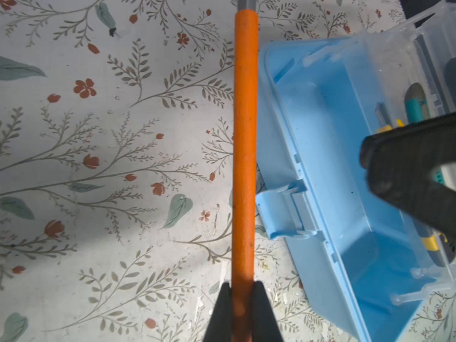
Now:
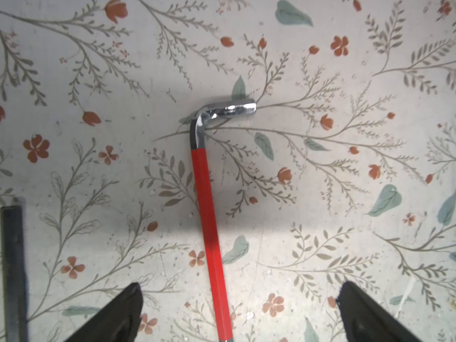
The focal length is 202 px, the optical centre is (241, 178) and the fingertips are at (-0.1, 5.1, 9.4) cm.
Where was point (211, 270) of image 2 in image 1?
out of view
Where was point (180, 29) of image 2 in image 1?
out of view
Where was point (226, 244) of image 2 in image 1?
out of view
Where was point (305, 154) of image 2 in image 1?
[74, 199]
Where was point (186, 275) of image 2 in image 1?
out of view
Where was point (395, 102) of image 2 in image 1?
[160, 124]
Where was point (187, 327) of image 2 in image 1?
out of view
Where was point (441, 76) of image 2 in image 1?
[196, 92]
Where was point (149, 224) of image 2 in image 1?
out of view
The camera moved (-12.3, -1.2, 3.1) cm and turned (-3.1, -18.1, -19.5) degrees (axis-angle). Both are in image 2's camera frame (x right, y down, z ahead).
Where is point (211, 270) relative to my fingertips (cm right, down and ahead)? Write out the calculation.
In image 1: out of view, so can't triangulate
Estimated depth ~ 14.1 cm
Right of the camera ~ -2.1 cm
Down from the camera ~ 6.0 cm
Offset = (right, down, depth) - fingertips = (-2.1, 6.0, 14.1) - (-0.1, 5.1, 9.4) = (-2.0, 0.9, 4.7) cm
Is that point where the fingertips would close? no
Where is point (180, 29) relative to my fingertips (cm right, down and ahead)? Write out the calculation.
In image 1: out of view, so can't triangulate
Estimated depth ~ 14.9 cm
Right of the camera ~ -4.5 cm
Down from the camera ~ -10.4 cm
Offset = (right, down, depth) - fingertips = (-4.5, -10.4, 14.9) - (-0.1, 5.1, 9.4) = (-4.4, -15.5, 5.5) cm
Is that point where the fingertips would close? no
